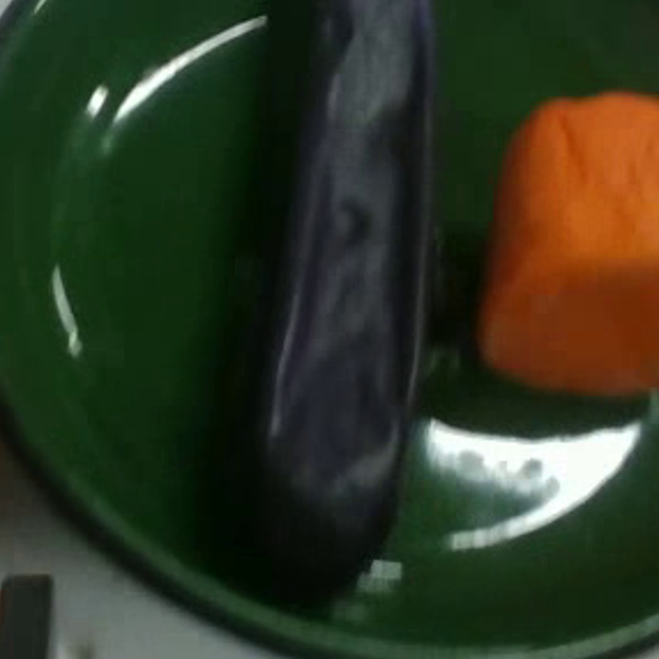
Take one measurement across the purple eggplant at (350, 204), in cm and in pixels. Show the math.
True size ≈ 3.1 cm
Edge pixels: (292, 197), (429, 214)
Size in the image = √((429 - 292)² + (214 - 197)²) = 138 px
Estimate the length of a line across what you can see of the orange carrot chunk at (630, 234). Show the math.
True size ≈ 6.9 cm
Edge pixels: (608, 395), (649, 99)
Size in the image = √((649 - 608)² + (395 - 99)²) = 299 px
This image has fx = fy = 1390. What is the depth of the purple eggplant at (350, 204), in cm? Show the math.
Distance from the camera = focal length × true size / size in the image = 1390 × 3.1 / 138 = 31.2 cm
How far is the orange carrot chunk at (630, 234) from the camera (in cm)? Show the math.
Distance from the camera = focal length × true size / size in the image = 1390 × 6.9 / 299 = 32.1 cm
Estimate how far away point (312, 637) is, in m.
0.290
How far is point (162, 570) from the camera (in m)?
0.291
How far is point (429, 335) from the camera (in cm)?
34.7
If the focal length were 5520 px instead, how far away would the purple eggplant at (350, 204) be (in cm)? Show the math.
Distance from the camera = focal length × true size / size in the image = 5520 × 3.1 / 138 = 124.0 cm
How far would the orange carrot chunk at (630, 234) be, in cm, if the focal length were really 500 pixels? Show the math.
Distance from the camera = focal length × true size / size in the image = 500 × 6.9 / 299 = 11.5 cm
